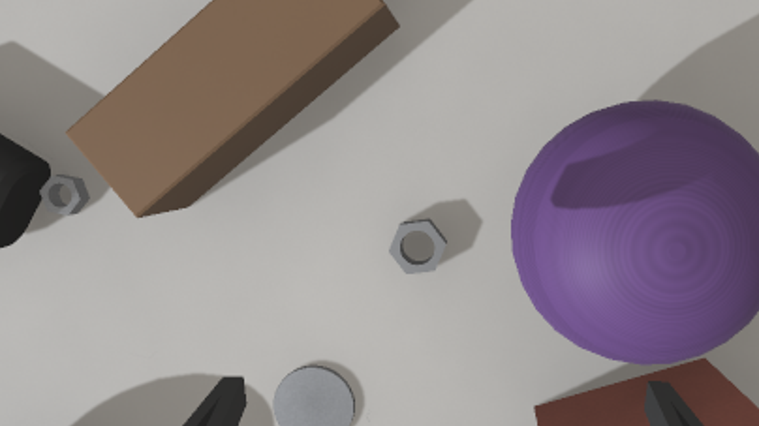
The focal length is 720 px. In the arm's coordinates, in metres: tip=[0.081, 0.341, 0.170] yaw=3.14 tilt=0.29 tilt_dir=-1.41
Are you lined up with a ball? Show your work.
Ball: pixel (649, 231)
Spot straight below the gripper: (459, 289)
Error right in the image ≈ 0.035 m
Error up in the image ≈ 0.023 m
Image right, in the arm's axes = (cos(yaw), sin(yaw)) = (cos(3.14), sin(3.14)) = (-1.000, 0.002)
Image up, in the arm's axes = (-sin(yaw), cos(yaw)) = (-0.002, -1.000)
Move = error right × image right + error up × image up = 0.035 × (-1.000, 0.002) + 0.023 × (-0.002, -1.000) = (-0.035, -0.023) m
New position = tip + move = (0.081, 0.341) + (-0.035, -0.023) = (0.046, 0.318) m
Distance to move = √((-0.035)² + (-0.023)²) = 0.042 m
Lined up (within 0.02 m)? 0.042 ≥ 0.02, so no
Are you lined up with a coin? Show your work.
Coin: pixel (314, 406)
Spot straight below the gripper: (459, 289)
Error right in the image ≈ -0.039 m
Error up in the image ≈ -0.032 m
Image right, in the arm's axes = (cos(yaw), sin(yaw)) = (cos(3.14), sin(3.14)) = (-1.000, 0.002)
Image up, in the arm's axes = (-sin(yaw), cos(yaw)) = (-0.002, -1.000)
Move = error right × image right + error up × image up = -0.039 × (-1.000, 0.002) + (-0.032) × (-0.002, -1.000) = (0.039, 0.032) m
New position = tip + move = (0.081, 0.341) + (0.039, 0.032) = (0.120, 0.373) m
Distance to move = √(0.039² + 0.032²) = 0.050 m
Lined up (within 0.02 m)? 0.050 ≥ 0.02, so no
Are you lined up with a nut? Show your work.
Nut: pixel (401, 254)
Spot straight below the gripper: (459, 289)
Error right in the image ≈ -0.015 m
Error up in the image ≈ 0.011 m
Image right, in the arm's axes = (cos(yaw), sin(yaw)) = (cos(3.14), sin(3.14)) = (-1.000, 0.002)
Image up, in the arm's axes = (-sin(yaw), cos(yaw)) = (-0.002, -1.000)
Move = error right × image right + error up × image up = -0.015 × (-1.000, 0.002) + 0.011 × (-0.002, -1.000) = (0.015, -0.011) m
New position = tip + move = (0.081, 0.341) + (0.015, -0.011) = (0.096, 0.330) m
Distance to move = √(0.015² + (-0.011)²) = 0.019 m
Lined up (within 0.02 m)? 0.019 < 0.02, so yes
